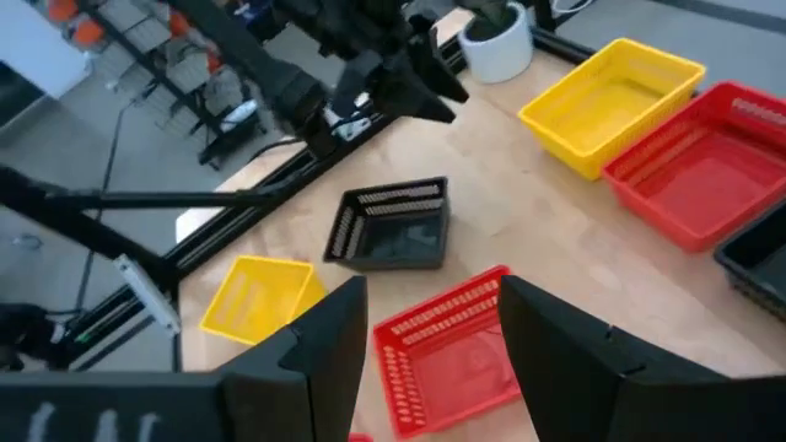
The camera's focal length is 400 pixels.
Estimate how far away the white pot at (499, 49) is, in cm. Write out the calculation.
Real size ≈ 9.9 cm
Opposite edges: (466, 61), (530, 30)
Apparent size = √((530 − 466)² + (61 − 30)²) = 71 px
Distance = focal length × real size ÷ apparent size = 400 × 9.9 ÷ 71 = 55.8 cm
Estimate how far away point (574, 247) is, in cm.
41.7
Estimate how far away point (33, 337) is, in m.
0.653
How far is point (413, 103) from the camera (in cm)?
36.8
